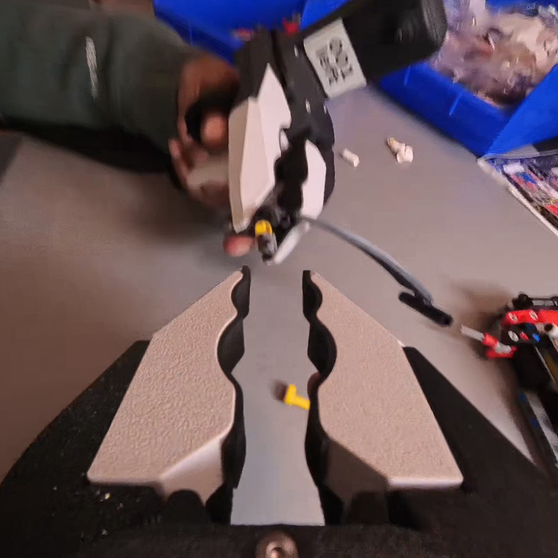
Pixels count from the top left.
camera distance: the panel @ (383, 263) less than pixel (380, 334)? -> no
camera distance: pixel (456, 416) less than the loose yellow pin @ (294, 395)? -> yes
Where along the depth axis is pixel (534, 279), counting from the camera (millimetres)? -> 299 mm
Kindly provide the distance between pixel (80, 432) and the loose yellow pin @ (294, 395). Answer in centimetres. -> 14.4 cm
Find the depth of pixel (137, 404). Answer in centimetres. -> 7.5 cm
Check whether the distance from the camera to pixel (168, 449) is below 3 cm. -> no
